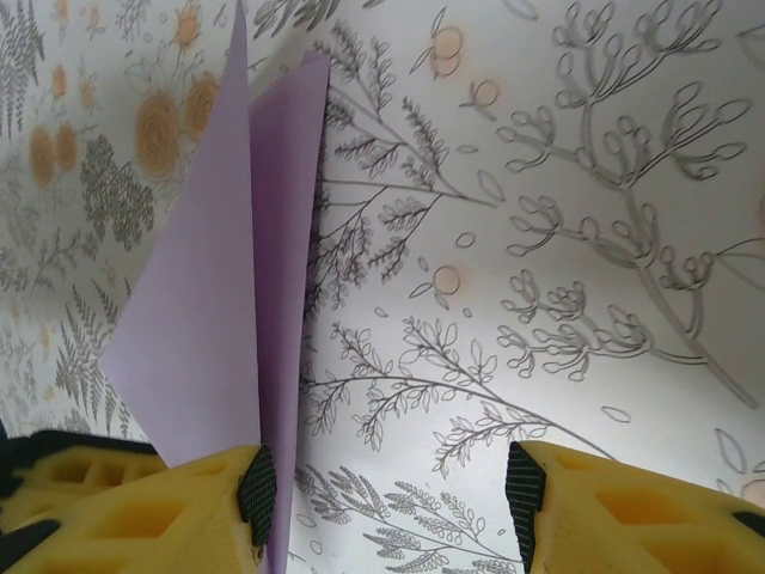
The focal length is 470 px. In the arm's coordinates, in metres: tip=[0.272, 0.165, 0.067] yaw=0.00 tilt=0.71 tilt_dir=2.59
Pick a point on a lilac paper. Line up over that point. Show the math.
Lilac paper: at (288, 116)
Spot straight below the gripper: (500, 392)
Offset right in the picture ≈ -0.079 m
Offset up in the picture ≈ 0.091 m
Picture right, in the arm's axes = (cos(yaw), sin(yaw)) = (cos(0.00), sin(0.00)) = (1.000, 0.000)
Picture up, in the arm's axes = (-sin(yaw), cos(yaw)) = (0.000, 1.000)
Move = offset right × picture right + offset up × picture up = -0.079 × (1.000, 0.000) + 0.091 × (0.000, 1.000) = (-0.079, 0.091) m
Goal = tip + move = (0.272, 0.165) + (-0.079, 0.091) = (0.193, 0.256) m
Distance to move = √((-0.079)² + 0.091²) = 0.121 m
Lined up to begin with (within 0.02 m)? 0.121 ≥ 0.02, so no
